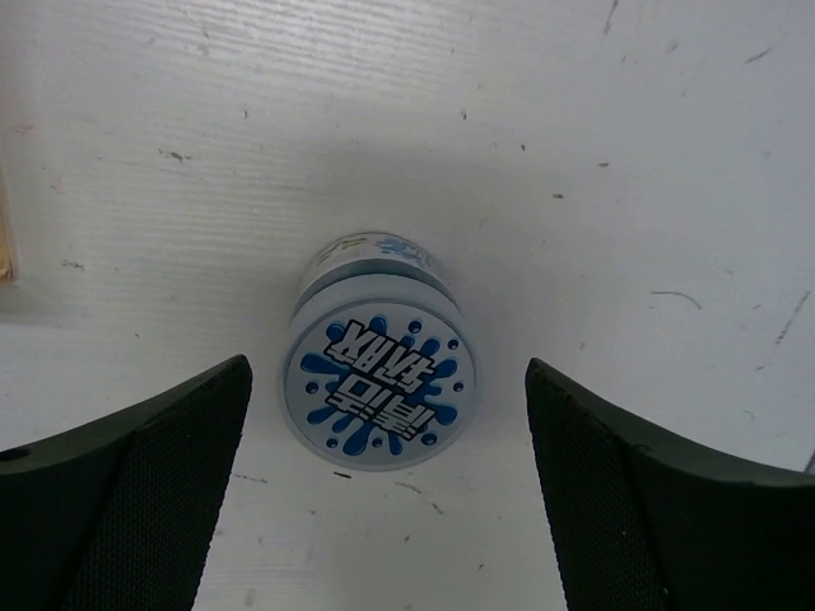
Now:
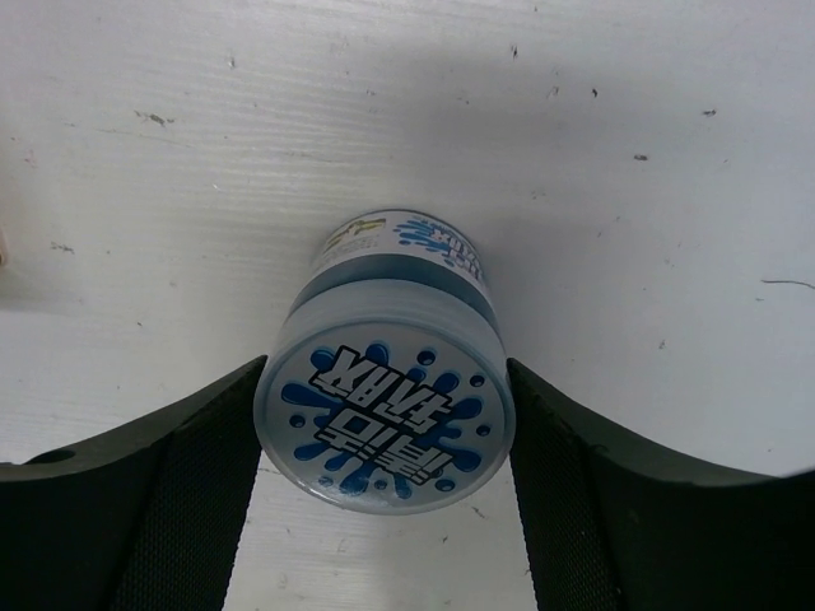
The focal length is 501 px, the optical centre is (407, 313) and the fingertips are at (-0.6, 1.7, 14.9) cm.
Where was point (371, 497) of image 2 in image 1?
[368, 455]
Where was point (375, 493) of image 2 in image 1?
[372, 451]
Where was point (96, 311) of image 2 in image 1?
[97, 324]
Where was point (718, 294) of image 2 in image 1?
[622, 303]
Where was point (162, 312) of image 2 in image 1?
[160, 324]
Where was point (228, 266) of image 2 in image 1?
[226, 282]
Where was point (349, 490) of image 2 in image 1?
[351, 450]
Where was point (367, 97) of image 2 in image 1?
[352, 145]
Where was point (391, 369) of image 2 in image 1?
[388, 338]
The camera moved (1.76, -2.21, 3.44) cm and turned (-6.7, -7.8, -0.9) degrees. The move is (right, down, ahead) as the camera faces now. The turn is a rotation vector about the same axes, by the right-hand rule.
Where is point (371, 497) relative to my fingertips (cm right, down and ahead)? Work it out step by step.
Match in image 1: (368, 455)
Lens distortion: small
With the camera's turn undone = (368, 455) rotated by (6.7, 7.8, 0.9) degrees = (435, 393)
Parallax in y = 393 - 497 = -104 px
Pixels from centre = 393 - 313 = 80 px
Depth = (focal length * move down - pixels from centre * move ahead) / parallax = (501 * (-2.21) - 80 * 3.44) / (-104) = (-1107.21 - 275.2) / (-104) = -1382.41 / (-104) = 13.3 cm
Right of the camera = (x - centre x) * depth / focal length = (371 - 407) * 13.3 / 501 = -1.0 cm
Down from the camera = (y - centre y) * depth / focal length = (497 - 313) * 13.3 / 501 = 4.9 cm
From the fingertips = (right, down, depth) - fingertips = (-1.0, 4.9, 13.3) - (-0.6, 1.7, 14.9) = (-0.4, 3.2, -1.6) cm
Between the fingers? maybe
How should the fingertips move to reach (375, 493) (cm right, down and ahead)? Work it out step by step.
Match in image 1: (372, 451)
Lens distortion: small
With the camera's turn undone = (372, 451) rotated by (6.7, 7.8, 0.9) degrees = (439, 390)
Parallax in y = 390 - 493 = -103 px
Pixels from centre = 390 - 313 = 77 px
Depth = (focal length * move down - pixels from centre * move ahead) / parallax = (501 * (-2.21) - 77 * 3.44) / (-103) = (-1107.21 - 264.88) / (-103) = -1372.09 / (-103) = 13.3 cm
Right of the camera = (x - centre x) * depth / focal length = (375 - 407) * 13.3 / 501 = -0.8 cm
Down from the camera = (y - centre y) * depth / focal length = (493 - 313) * 13.3 / 501 = 4.8 cm
From the fingertips = (right, down, depth) - fingertips = (-0.8, 4.8, 13.3) - (-0.6, 1.7, 14.9) = (-0.2, 3.1, -1.6) cm
Between the fingers? maybe
